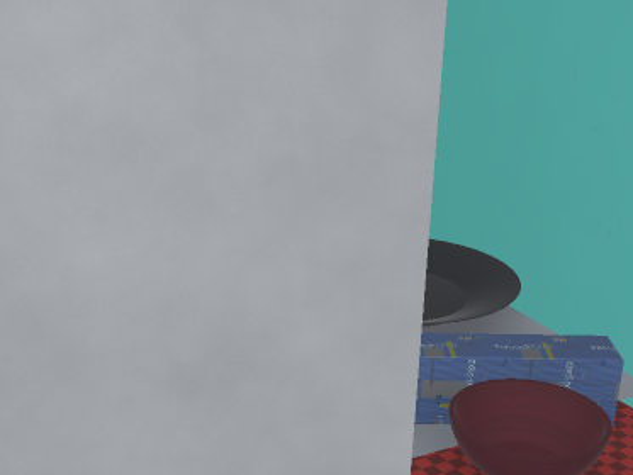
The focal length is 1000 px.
distance from camera to the bowl seen at <528, 430> in mm? Depth: 620mm.
distance from camera to the point at <162, 375> in mm? Depth: 377mm.
distance from camera to the point at <7, 33> in mm? Depth: 324mm.
distance from camera to the point at <111, 133> in mm? Depth: 342mm.
distance from camera to the point at <155, 219> in mm? Depth: 356mm.
distance from camera to the point at <464, 374> in mm? Depth: 629mm.
